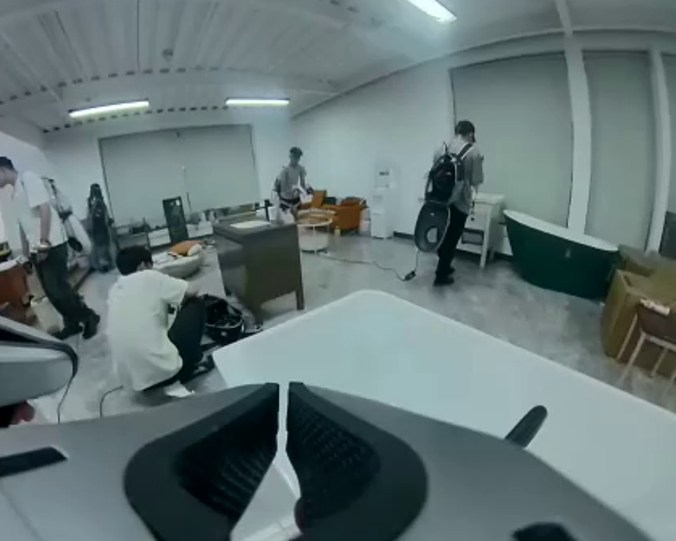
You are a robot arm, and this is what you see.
Between the spot at pixel (121, 226) and the spot at pixel (239, 293), how far is it? Answer in centimeters.
Around 435 centimetres.
How far does the spot at pixel (289, 304) lie from the point of view of this shot? Answer in centimeters.
Estimated at 219 centimetres.
So how far away from us is the spot at pixel (73, 255) in this picture? Answer in centimeters.
Around 303 centimetres.
Between the spot at pixel (420, 314) and the spot at pixel (381, 228), how far is it? Answer in centimeters.
Straight line: 334 centimetres.
The spot at pixel (239, 293) nearer to the lens than the spot at pixel (381, 228)?
yes
